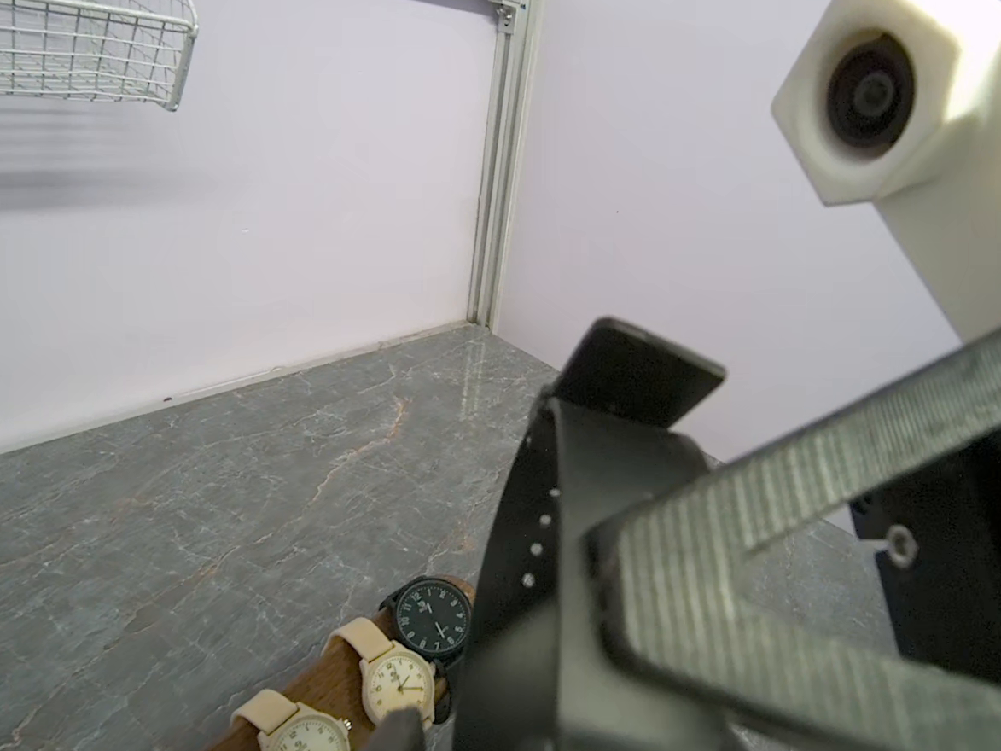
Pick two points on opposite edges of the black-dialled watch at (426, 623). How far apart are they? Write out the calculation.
Real size ≈ 3.7 cm
Edges: (407, 646), (458, 587)
Size in pixels = √((458 − 407)² + (646 − 587)²) = 78 px
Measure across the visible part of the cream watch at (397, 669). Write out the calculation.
Real size ≈ 2.8 cm
Edges: (363, 685), (423, 659)
Size in pixels = √((423 − 363)² + (685 − 659)²) = 65 px
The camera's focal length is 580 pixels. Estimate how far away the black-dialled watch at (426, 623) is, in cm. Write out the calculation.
Distance from the camera = focal length × real size / size in pixels = 580 × 3.7 / 78 = 27.5 cm
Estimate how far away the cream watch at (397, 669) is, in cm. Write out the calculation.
Distance from the camera = focal length × real size / size in pixels = 580 × 2.8 / 65 = 25.0 cm
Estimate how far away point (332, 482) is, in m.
0.49
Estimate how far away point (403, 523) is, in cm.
46.6
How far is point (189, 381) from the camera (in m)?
0.57
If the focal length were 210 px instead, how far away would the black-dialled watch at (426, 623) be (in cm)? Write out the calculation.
Distance from the camera = focal length × real size / size in pixels = 210 × 3.7 / 78 = 10.0 cm
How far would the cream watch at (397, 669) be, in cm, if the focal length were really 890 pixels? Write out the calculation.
Distance from the camera = focal length × real size / size in pixels = 890 × 2.8 / 65 = 38.3 cm
